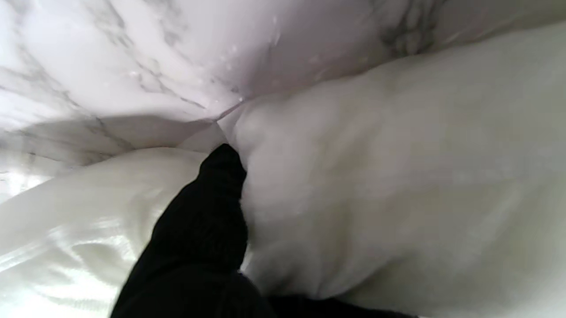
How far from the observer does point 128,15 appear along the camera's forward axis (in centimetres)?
6.1

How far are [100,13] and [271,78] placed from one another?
0.050m

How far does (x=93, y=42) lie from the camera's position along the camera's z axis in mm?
68

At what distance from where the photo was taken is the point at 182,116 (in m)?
0.103

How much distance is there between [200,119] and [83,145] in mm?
66

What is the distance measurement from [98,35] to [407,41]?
0.293 ft

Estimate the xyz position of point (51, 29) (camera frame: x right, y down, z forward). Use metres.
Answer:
(-0.061, -0.037, 0.063)

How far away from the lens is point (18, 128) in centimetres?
10.4

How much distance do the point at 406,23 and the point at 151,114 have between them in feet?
0.318

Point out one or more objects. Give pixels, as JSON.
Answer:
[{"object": "fluffy fabric", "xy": [398, 177]}]

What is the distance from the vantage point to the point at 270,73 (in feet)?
0.273

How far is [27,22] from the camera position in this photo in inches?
2.39

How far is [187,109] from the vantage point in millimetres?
99

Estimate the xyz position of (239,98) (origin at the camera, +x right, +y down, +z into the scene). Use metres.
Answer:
(-0.015, -0.027, 0.093)

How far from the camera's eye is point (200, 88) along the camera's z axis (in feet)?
0.289
